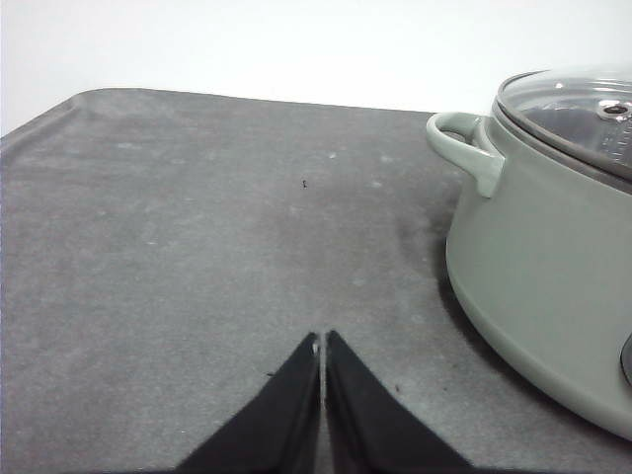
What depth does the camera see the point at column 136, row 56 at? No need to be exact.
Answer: 67 cm.
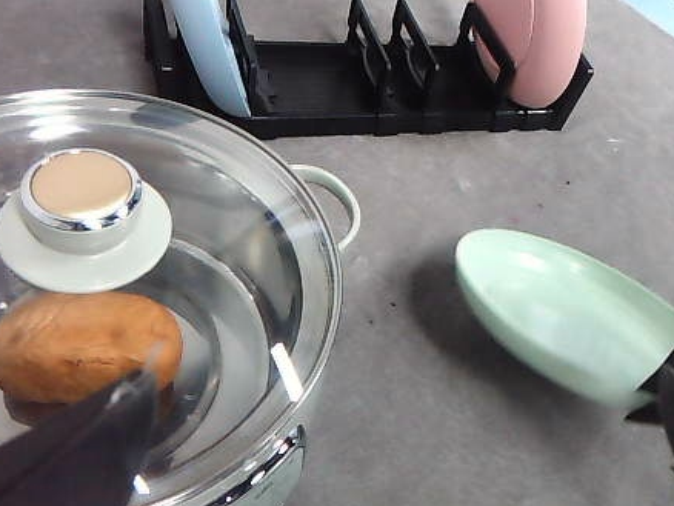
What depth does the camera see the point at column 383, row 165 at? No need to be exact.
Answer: 64 cm.
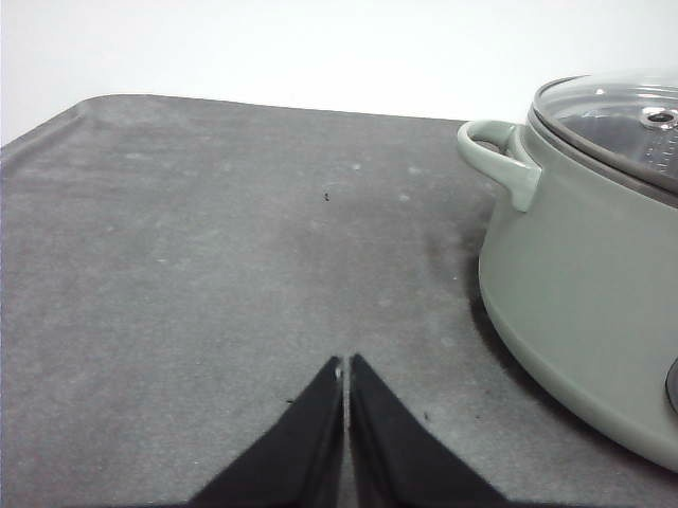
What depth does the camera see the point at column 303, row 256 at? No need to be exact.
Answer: 38 cm.
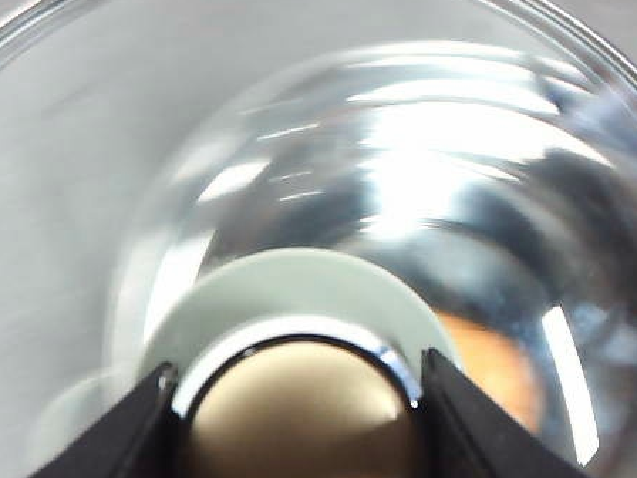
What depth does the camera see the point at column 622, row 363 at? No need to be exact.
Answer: 23 cm.
